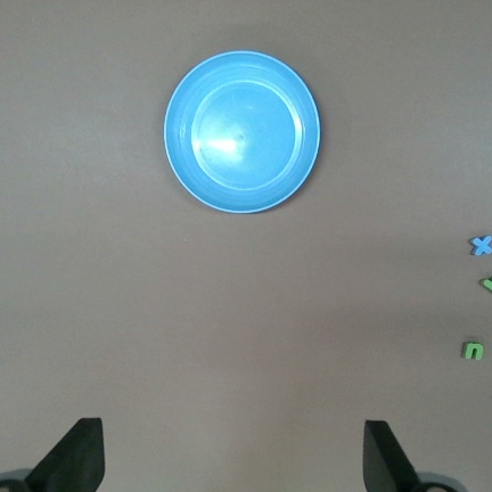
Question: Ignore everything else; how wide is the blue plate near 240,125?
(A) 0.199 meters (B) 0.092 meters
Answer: (A) 0.199 meters

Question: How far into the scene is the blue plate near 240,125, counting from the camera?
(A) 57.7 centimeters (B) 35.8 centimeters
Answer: (A) 57.7 centimeters

